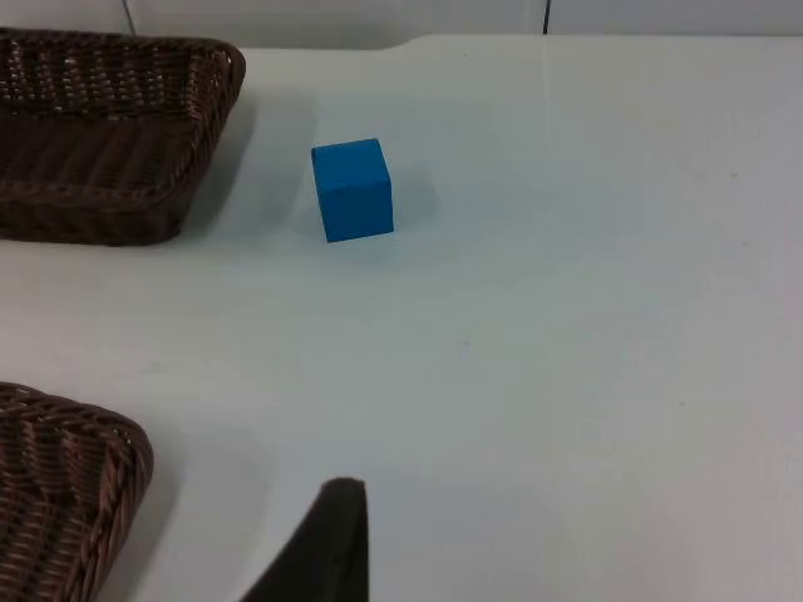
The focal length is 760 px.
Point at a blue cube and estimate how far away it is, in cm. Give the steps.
Location: (353, 178)
Opposite edges: (347, 143), (362, 236)
Span in pixels = sqrt((362 - 347)^2 + (236 - 143)^2) = 94 px
Real span ≈ 6.6 cm
Distance from the camera = focal length * real span / span in pixels = 760 * 6.6 / 94 = 53.4 cm
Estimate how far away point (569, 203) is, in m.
0.569
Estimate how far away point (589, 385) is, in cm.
46.2
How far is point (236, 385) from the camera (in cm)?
47.0
